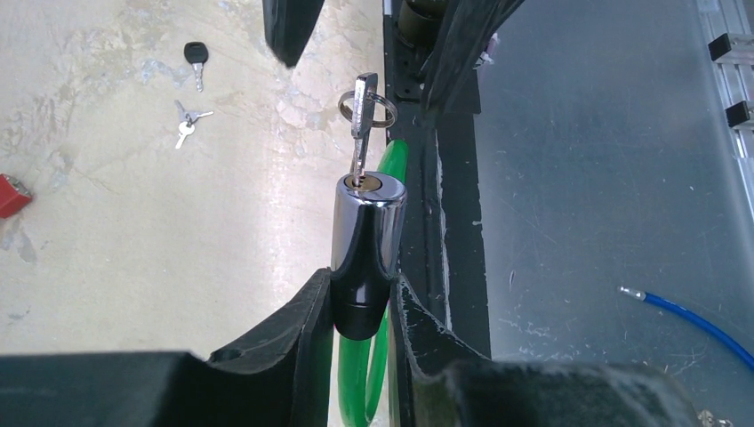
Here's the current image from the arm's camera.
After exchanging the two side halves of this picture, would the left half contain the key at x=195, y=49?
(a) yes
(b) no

(b) no

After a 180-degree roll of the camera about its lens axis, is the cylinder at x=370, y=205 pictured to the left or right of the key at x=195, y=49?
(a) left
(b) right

(a) left

